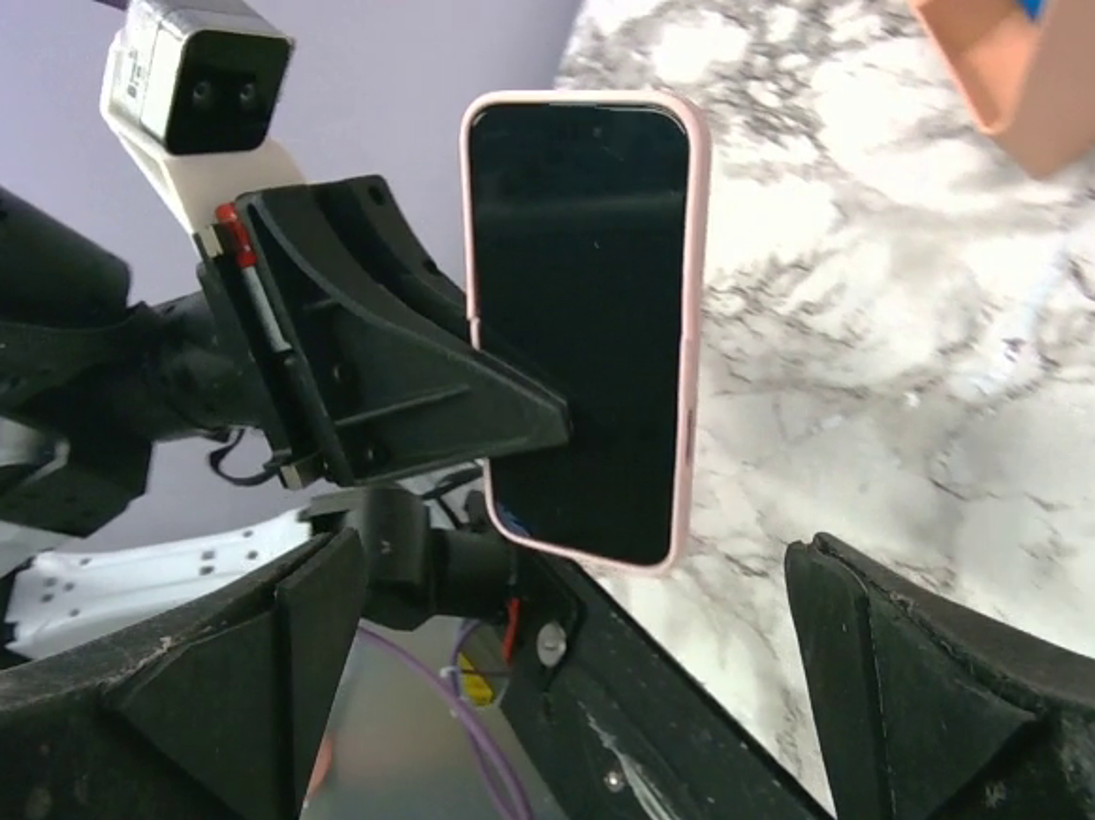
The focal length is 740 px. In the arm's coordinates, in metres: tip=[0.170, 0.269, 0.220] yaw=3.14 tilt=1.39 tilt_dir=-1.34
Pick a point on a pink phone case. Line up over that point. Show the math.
Pink phone case: pixel (687, 113)
Going straight down, the gripper lands at: (1039, 645)
Offset right in the picture ≈ 0.025 m (measured parallel to the ground, though from here the point appears left of the landing spot)
Offset up in the picture ≈ 0.111 m
Picture right, in the arm's axes = (cos(yaw), sin(yaw)) = (cos(3.14), sin(3.14)) = (-1.000, 0.002)
Picture up, in the arm's axes = (-sin(yaw), cos(yaw)) = (-0.002, -1.000)
Move = offset right * picture right + offset up * picture up = 0.025 * (-1.000, 0.002) + 0.111 * (-0.002, -1.000) = (-0.025, -0.111) m
Goal = tip + move = (0.170, 0.269) + (-0.025, -0.111) = (0.145, 0.158) m
Length of the move = sqrt((-0.025)^2 + (-0.111)^2) = 0.114 m
Lined up to begin with (within 0.02 m)? 0.114 >= 0.02, so no
